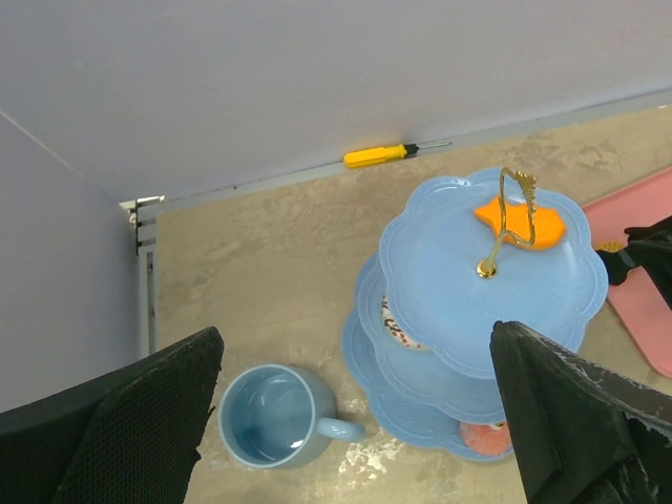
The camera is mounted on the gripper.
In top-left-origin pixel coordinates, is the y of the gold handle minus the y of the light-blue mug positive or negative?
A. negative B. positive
A
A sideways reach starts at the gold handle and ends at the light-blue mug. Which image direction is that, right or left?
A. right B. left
B
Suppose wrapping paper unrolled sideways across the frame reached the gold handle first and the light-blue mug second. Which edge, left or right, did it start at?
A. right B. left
A
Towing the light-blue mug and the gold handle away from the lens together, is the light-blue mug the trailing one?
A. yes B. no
B
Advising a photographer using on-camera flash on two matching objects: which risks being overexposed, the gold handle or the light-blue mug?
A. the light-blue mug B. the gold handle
B
